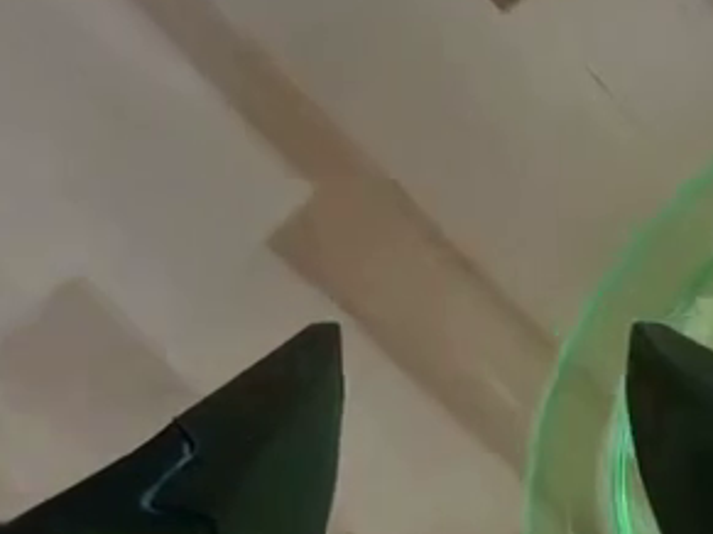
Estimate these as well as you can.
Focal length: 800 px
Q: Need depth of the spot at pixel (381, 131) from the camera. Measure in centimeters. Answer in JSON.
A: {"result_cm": 13.2}
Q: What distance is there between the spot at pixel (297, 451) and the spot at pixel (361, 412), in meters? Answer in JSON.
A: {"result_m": 0.070}
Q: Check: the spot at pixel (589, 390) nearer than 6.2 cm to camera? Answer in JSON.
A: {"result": false}
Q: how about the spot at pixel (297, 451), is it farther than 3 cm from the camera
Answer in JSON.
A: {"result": true}
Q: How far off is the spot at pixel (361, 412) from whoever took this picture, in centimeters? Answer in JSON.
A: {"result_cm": 14.9}
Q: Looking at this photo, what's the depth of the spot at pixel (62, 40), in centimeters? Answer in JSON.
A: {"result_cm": 13.7}
